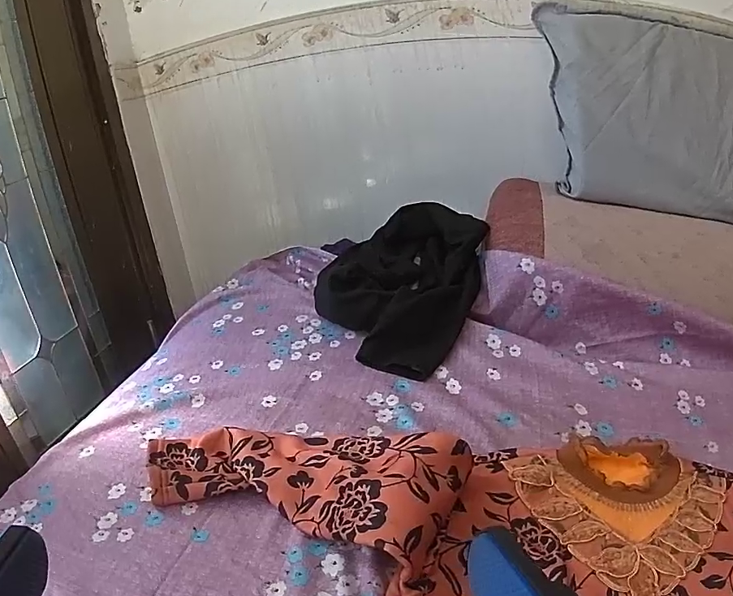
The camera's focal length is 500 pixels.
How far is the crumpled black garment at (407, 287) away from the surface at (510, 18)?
60.6 centimetres.
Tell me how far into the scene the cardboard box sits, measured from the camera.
Not visible.
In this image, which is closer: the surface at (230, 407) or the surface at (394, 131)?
The surface at (230, 407).
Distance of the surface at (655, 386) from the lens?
63.4 centimetres.
